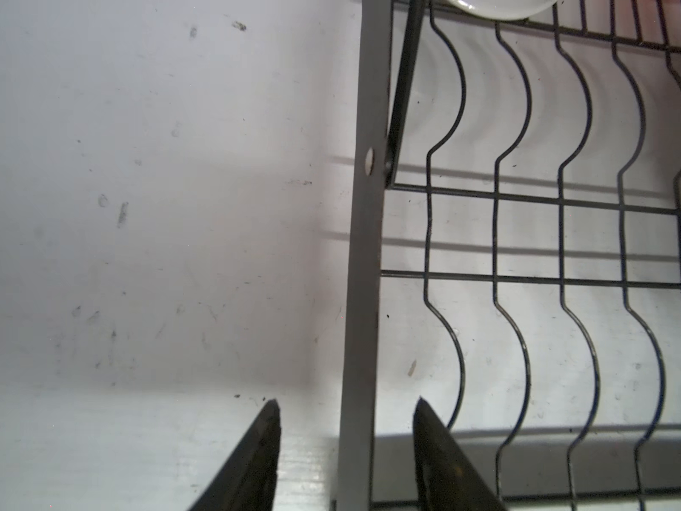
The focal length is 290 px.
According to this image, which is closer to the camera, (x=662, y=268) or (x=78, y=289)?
(x=78, y=289)

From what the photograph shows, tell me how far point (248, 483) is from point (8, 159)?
17.4 centimetres

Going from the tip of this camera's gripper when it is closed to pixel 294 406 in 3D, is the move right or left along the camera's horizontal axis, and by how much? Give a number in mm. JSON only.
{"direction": "left", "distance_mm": 23}

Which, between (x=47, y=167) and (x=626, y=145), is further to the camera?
(x=626, y=145)

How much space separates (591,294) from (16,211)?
283mm

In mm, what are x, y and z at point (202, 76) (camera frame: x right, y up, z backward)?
(-72, 87, -148)

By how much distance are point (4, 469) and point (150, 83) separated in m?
0.172

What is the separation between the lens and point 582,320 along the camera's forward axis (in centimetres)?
14.8

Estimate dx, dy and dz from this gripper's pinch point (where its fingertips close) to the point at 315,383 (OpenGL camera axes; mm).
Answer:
(-13, -9, -46)

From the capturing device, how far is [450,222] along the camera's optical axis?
0.146 metres

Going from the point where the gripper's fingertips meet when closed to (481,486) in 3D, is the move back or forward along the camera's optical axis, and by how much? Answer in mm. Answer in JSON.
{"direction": "back", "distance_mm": 33}

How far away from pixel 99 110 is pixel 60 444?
0.143 metres

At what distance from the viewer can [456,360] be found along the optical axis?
143 mm

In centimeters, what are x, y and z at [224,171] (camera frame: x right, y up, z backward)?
(-5.8, 4.0, -14.5)

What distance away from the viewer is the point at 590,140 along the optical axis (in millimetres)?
155

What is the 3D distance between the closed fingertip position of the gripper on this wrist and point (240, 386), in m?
0.065

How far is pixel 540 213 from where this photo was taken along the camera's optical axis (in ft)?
0.488

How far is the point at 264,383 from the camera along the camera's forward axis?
139 mm

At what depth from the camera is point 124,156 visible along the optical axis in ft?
0.461

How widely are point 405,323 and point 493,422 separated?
62 mm

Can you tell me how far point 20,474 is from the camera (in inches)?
4.91

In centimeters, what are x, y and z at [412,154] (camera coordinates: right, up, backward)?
(3.8, 5.0, -15.0)

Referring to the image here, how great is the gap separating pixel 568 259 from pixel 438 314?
0.246 ft

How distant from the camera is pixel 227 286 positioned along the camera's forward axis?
0.141 metres
